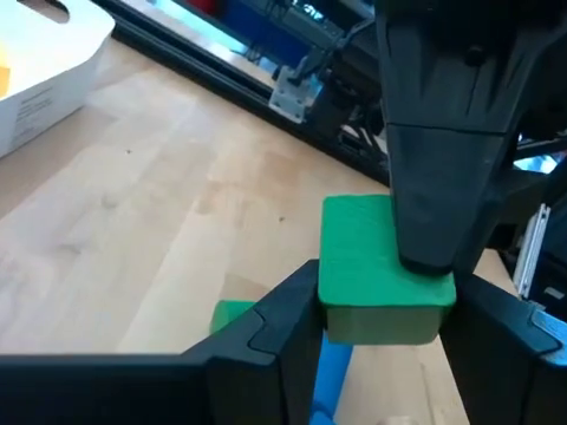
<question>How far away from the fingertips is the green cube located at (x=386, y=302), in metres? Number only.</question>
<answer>0.028</answer>
